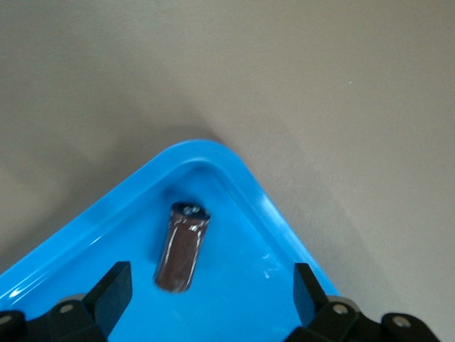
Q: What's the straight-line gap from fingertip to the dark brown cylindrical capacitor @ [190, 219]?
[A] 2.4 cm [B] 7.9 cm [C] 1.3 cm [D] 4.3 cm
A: D
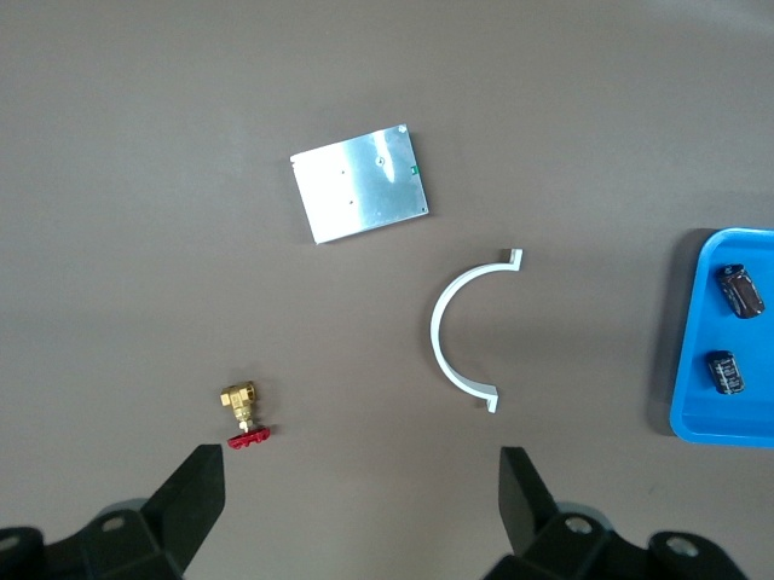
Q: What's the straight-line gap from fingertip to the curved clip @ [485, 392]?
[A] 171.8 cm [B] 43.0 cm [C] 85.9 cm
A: B
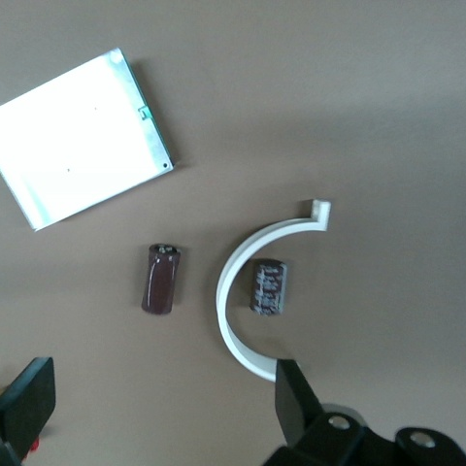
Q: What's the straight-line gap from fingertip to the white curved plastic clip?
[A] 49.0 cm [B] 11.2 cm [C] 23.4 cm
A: C
